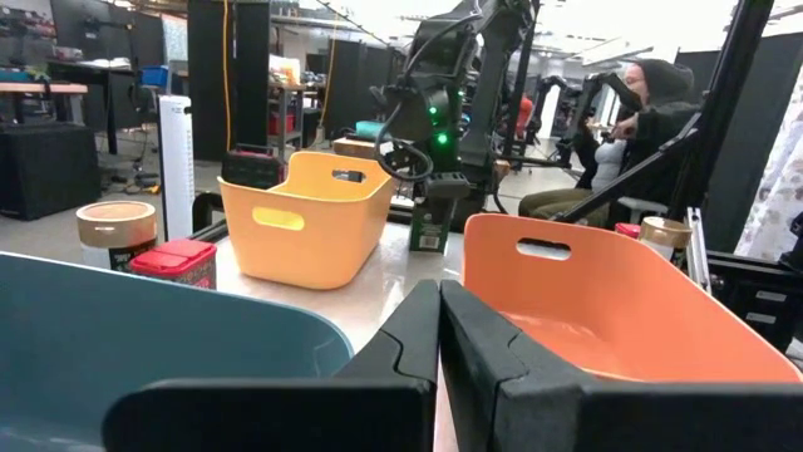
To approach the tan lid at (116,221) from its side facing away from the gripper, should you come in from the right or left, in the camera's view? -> Left
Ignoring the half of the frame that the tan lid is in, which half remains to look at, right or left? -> Right
